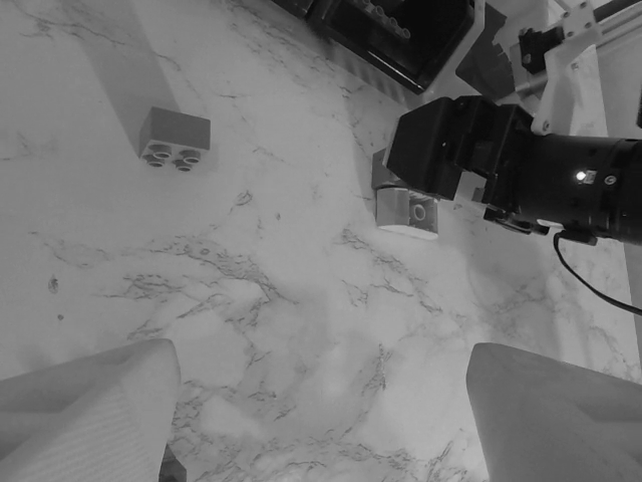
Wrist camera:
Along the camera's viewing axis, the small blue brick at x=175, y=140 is 207 millimeters out.
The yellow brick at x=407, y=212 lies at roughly 312 millimeters from the camera.
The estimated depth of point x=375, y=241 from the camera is 319 millimeters.
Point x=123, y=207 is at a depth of 216 millimeters.
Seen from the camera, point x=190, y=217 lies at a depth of 237 millimeters.
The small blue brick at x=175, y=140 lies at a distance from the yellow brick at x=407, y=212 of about 182 millimeters.
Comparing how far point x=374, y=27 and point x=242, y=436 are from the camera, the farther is point x=374, y=27.
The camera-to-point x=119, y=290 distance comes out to 209 millimeters.
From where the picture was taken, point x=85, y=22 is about 221 millimeters away.
